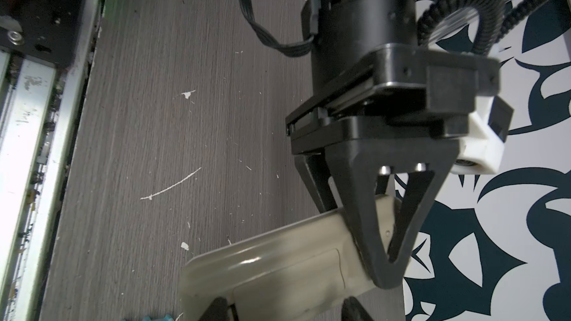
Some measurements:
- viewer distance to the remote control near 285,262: 0.10 m
